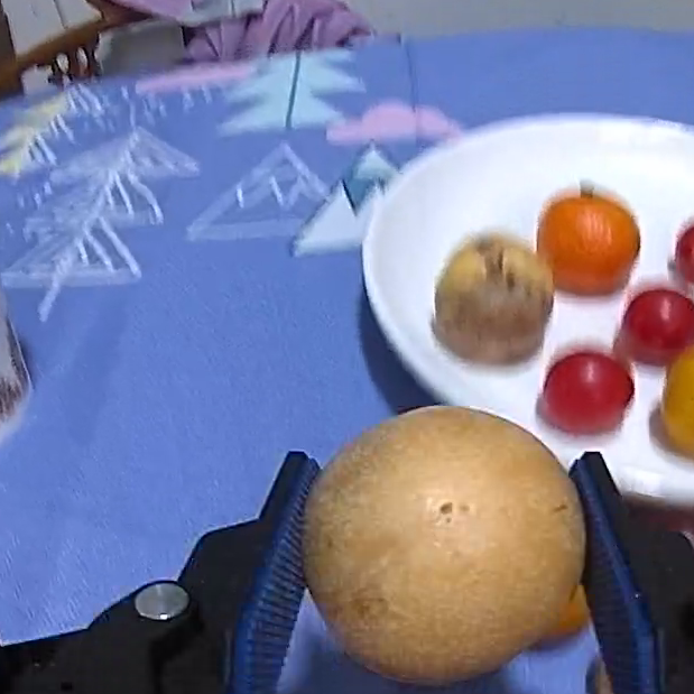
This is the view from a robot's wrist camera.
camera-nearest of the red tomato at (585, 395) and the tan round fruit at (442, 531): The tan round fruit.
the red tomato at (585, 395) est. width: 1 inch.
